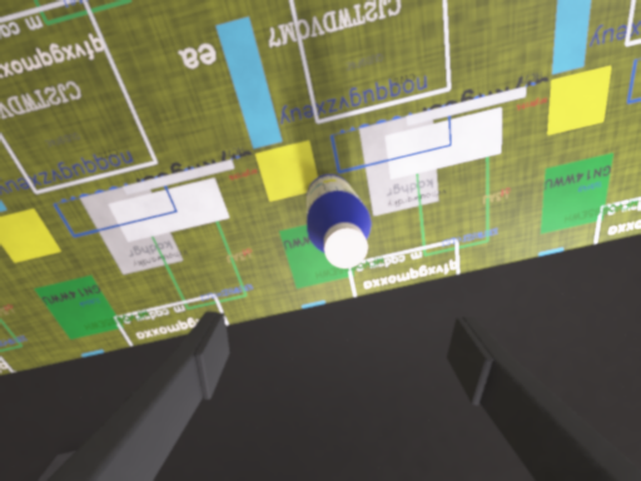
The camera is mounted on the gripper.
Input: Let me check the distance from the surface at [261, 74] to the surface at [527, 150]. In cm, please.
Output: 32.4 cm
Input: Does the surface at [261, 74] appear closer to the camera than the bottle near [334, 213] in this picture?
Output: No
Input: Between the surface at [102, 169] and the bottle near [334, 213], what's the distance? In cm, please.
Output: 29.3 cm
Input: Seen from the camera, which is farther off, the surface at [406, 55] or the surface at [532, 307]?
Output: The surface at [532, 307]
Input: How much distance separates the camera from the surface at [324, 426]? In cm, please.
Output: 164.6 cm
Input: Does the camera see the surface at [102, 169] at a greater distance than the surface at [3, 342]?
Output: No
